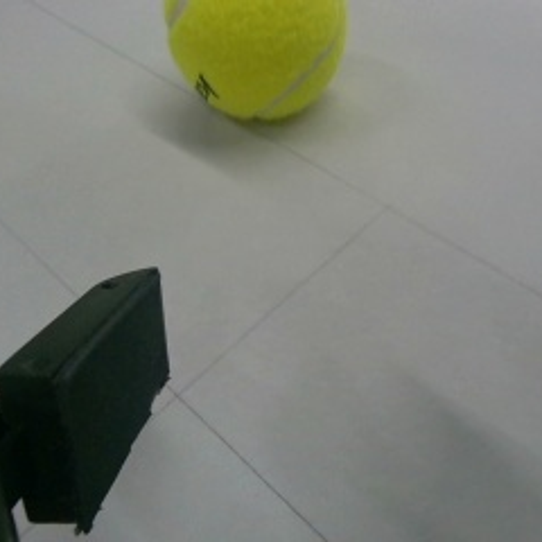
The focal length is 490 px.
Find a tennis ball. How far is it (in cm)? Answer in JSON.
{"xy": [256, 48], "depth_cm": 15.8}
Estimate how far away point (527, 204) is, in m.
0.17
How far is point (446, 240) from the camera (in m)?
0.16
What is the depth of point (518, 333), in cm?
14.0
